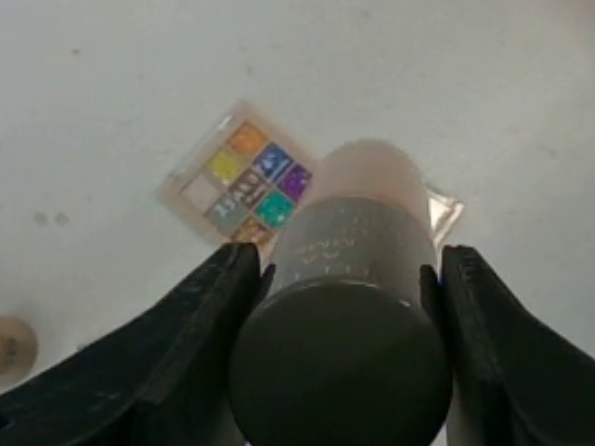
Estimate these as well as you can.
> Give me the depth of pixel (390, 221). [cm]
14.1 cm.
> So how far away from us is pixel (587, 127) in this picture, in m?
0.472 m.
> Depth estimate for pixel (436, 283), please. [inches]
5.3 in.
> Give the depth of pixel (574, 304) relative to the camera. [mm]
454 mm.
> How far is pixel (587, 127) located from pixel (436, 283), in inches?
14.7 in.
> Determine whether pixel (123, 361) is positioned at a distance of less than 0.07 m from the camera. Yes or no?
No.
